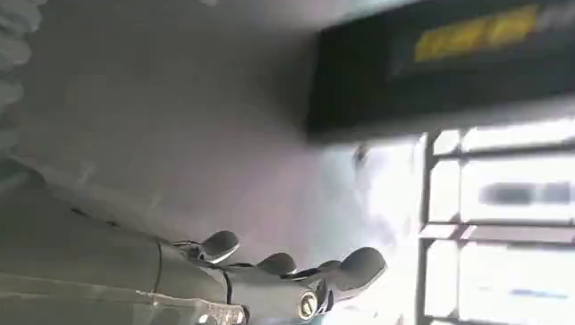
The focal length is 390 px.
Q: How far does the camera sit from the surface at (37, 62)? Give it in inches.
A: About 7.3 in
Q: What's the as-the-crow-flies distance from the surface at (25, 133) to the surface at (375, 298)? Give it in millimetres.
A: About 552 mm
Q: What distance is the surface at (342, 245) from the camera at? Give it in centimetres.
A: About 49.6 cm
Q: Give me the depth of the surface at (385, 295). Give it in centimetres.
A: About 65.5 cm
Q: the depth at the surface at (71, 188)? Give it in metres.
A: About 0.197 m
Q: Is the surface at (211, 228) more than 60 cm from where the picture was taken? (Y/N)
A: N
